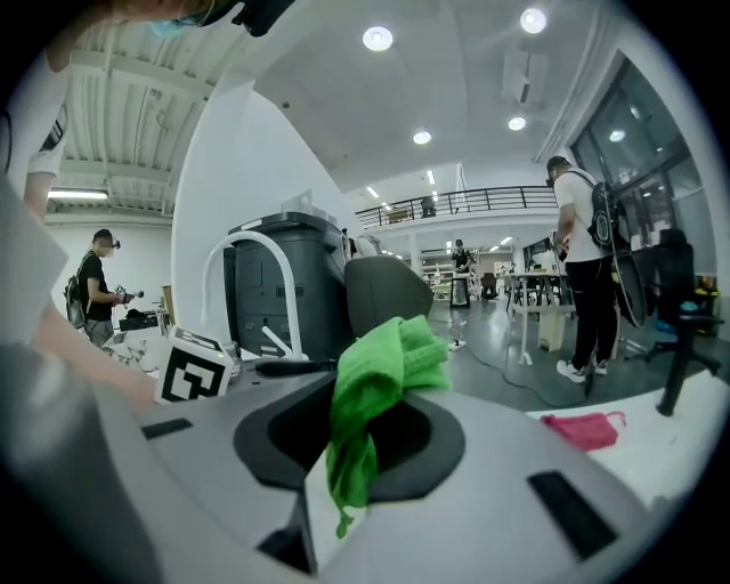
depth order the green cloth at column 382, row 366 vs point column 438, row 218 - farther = Point column 438, row 218
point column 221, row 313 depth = 0.724 metres
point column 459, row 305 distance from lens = 3.848 metres
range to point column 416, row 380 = 0.082 metres
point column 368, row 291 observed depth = 0.743 metres
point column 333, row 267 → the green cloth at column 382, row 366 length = 0.724 metres
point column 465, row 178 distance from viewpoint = 4.358 metres
